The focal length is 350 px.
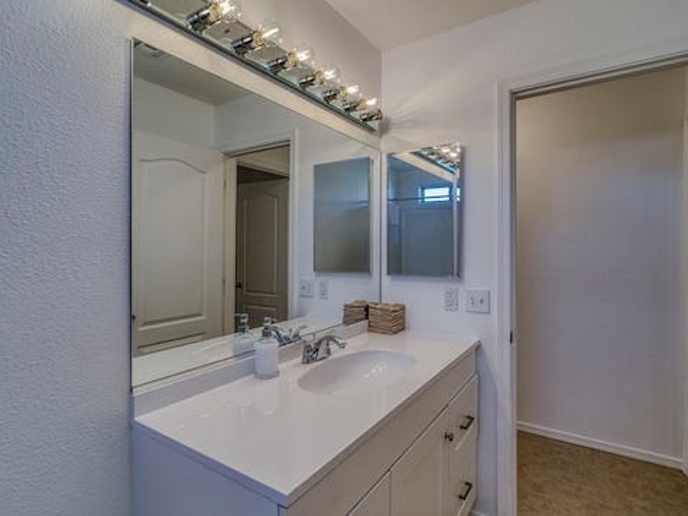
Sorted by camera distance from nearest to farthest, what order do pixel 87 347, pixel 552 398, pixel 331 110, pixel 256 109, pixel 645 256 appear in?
pixel 87 347
pixel 256 109
pixel 331 110
pixel 645 256
pixel 552 398

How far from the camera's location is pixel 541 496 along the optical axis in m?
1.74

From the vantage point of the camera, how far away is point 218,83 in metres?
1.16

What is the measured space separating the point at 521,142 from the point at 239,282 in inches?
83.1

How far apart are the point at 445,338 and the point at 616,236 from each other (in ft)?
4.50

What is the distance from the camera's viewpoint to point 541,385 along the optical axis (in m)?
2.31

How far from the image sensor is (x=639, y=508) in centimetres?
160

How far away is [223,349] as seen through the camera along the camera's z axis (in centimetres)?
121

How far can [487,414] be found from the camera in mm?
1583

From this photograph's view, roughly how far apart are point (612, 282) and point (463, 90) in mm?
1518

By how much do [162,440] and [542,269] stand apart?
2297 mm

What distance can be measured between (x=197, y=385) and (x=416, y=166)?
1351 mm

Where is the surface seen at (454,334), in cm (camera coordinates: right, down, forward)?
(54, 37, 165)

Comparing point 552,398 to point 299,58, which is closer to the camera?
point 299,58

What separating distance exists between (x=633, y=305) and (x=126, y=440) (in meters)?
2.52

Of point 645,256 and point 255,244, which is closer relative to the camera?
point 255,244

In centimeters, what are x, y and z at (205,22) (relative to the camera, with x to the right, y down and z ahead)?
(-40, -69, 107)

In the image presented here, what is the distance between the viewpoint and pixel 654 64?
1204mm

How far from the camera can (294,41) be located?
1436 millimetres

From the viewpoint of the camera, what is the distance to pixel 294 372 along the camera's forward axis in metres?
1.25

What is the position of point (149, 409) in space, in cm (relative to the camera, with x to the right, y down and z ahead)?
(-49, 39, 98)

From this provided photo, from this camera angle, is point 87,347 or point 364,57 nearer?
point 87,347

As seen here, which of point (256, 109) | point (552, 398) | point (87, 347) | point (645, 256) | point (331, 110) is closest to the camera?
point (87, 347)
